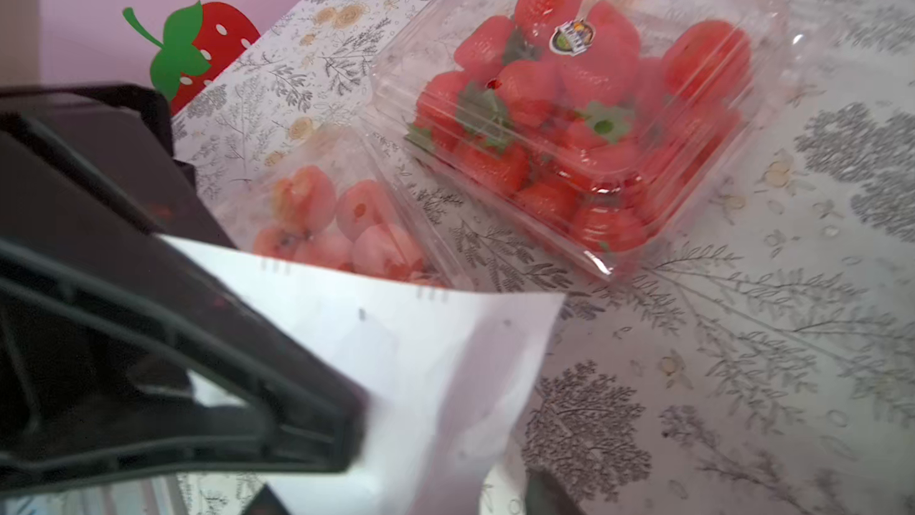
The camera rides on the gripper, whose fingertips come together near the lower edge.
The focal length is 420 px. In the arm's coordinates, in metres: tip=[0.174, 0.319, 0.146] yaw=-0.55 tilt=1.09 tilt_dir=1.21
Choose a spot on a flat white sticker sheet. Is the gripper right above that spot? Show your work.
Flat white sticker sheet: pixel (432, 363)
Where the gripper would land: (410, 501)
Gap right in the picture ≈ 0.018 m
Gap up in the picture ≈ 0.012 m
Picture right, in the arm's axes = (cos(yaw), sin(yaw)) = (cos(-0.55), sin(-0.55)) = (0.853, -0.523)
Picture up, in the arm's axes = (-sin(yaw), cos(yaw)) = (0.523, 0.853)
Move = gap right × picture right + gap up × picture up = 0.018 × (0.853, -0.523) + 0.012 × (0.523, 0.853) = (0.022, 0.001) m
Target = tip + move = (0.174, 0.319) + (0.022, 0.001) = (0.196, 0.320) m
Length of the move = √(0.022² + 0.001²) = 0.022 m
Lined up (within 0.02 m)? 0.022 ≥ 0.02, so no
